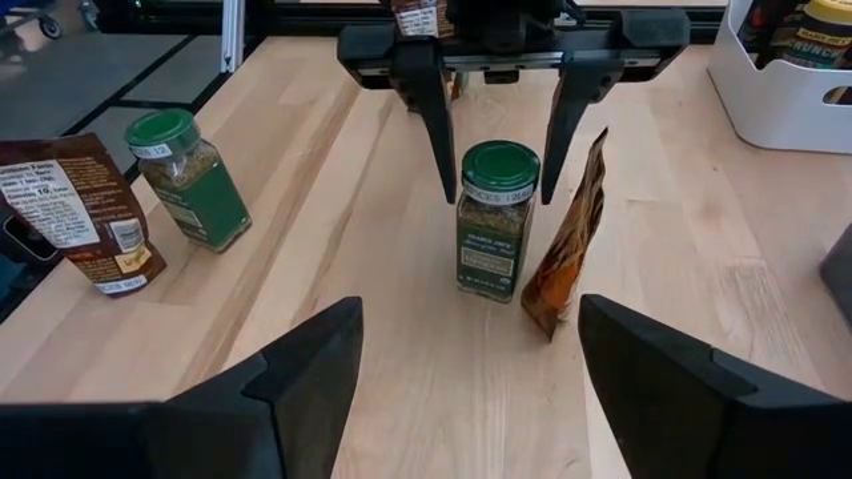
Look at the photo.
Q: If only the gripper can be moved, which way, left or right, should it go in the camera image to line up with the green-lidded jar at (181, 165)?
a: left
b: right
A: a
Q: Suppose a robot drags the packet at (67, 192) a little to the right. Relative to the image, is that away from the centre or toward the centre?
a: away from the centre
b: toward the centre
A: b
Q: Suppose a toy car drives from the packet at (67, 192) straight to the photo's left side. Does it have to cross the middle of the photo?
a: no
b: yes
A: a
